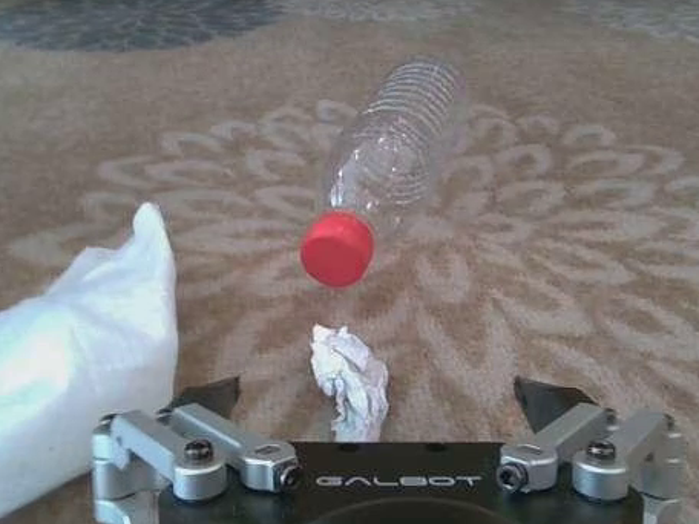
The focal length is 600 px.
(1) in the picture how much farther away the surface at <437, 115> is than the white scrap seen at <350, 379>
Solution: Looks like 12 centimetres.
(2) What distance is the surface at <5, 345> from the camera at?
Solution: 23 centimetres from the camera.
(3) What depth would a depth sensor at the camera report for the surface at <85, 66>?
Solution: I'd estimate 58 centimetres.
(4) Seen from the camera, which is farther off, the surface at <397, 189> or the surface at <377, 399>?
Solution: Farther: the surface at <397, 189>
